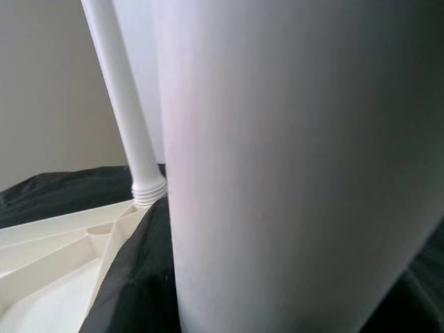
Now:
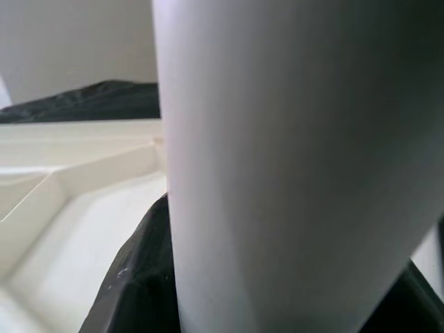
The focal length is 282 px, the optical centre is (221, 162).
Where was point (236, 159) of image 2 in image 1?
out of view
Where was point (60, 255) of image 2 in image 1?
out of view
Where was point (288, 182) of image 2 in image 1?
out of view
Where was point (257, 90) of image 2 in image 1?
out of view
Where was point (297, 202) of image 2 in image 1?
out of view
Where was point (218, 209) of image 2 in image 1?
out of view
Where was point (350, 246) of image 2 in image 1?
out of view
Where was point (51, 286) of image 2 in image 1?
out of view
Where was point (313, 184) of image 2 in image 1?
out of view
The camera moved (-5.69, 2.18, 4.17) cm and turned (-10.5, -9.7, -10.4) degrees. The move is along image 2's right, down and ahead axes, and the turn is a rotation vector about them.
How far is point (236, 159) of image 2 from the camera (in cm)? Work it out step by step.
In image 1: out of view, so can't triangulate
Depth ~ 4.8 cm
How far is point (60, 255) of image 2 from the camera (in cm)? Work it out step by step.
In image 1: out of view, so can't triangulate
Depth ~ 18.5 cm
